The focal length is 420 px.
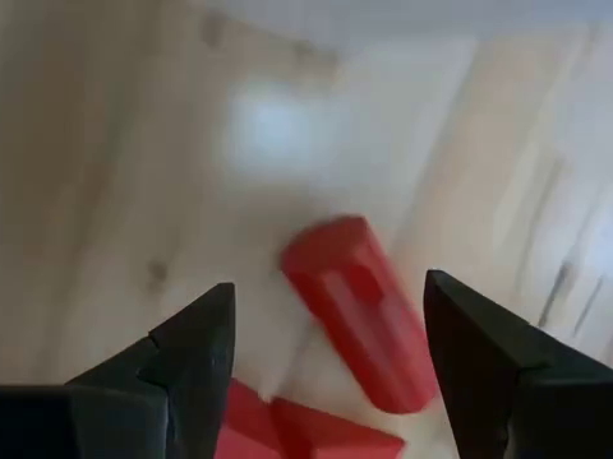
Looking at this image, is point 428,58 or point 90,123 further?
point 428,58

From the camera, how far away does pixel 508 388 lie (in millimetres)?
64

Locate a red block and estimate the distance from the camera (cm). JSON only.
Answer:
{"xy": [356, 328], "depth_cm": 12.4}

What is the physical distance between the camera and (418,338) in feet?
0.429

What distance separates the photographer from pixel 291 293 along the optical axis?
0.136 m

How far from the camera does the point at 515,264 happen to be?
0.539 feet

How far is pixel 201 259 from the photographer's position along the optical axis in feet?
0.405

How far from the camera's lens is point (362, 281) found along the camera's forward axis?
119 mm

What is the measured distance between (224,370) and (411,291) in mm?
85

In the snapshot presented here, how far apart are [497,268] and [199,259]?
4.35 inches

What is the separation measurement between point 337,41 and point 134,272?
90 millimetres

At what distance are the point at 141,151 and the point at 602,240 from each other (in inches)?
7.01

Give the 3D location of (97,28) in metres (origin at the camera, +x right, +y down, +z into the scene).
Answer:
(-0.054, -0.052, 0.102)

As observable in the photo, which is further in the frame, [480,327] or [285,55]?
[285,55]

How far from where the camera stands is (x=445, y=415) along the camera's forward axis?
169 mm

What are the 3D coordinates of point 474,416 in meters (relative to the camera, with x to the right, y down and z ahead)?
(0.030, 0.034, 0.077)

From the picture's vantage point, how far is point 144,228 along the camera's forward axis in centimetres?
11.6

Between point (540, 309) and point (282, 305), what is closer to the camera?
point (282, 305)
